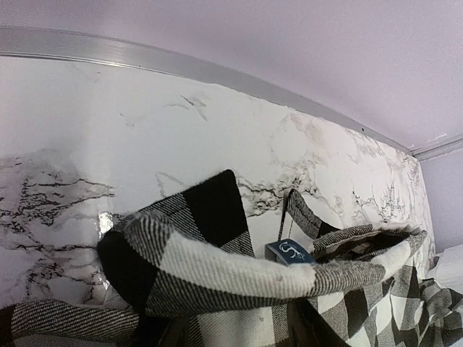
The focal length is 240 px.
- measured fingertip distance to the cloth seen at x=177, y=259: 3.7 cm
